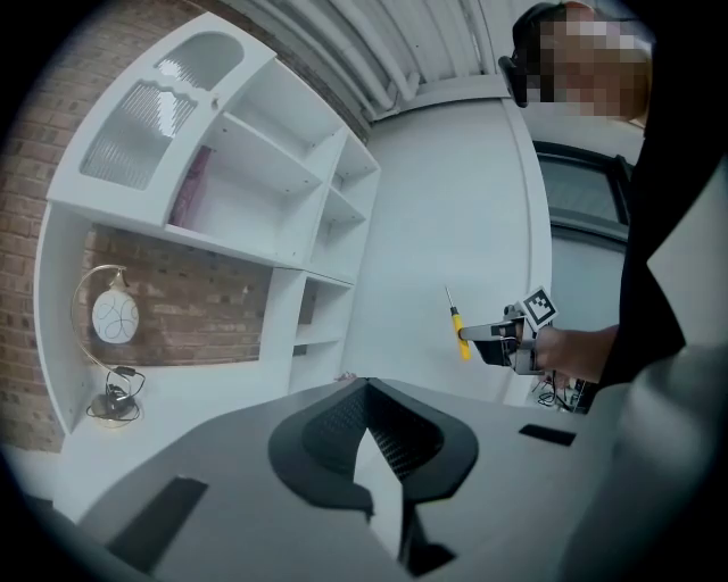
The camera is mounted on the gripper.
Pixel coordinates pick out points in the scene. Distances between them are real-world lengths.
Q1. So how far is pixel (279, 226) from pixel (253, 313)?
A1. Around 16.4 in.

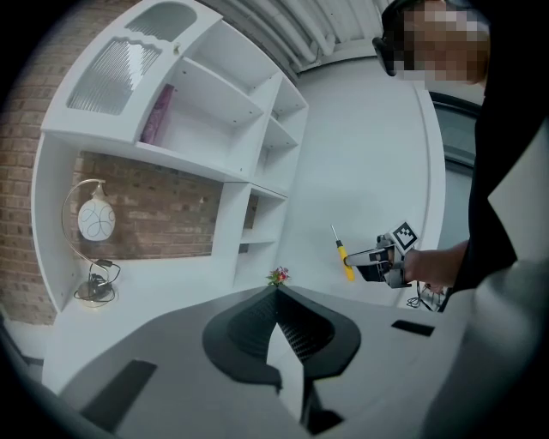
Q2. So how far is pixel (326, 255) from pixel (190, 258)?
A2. Around 31.4 in.

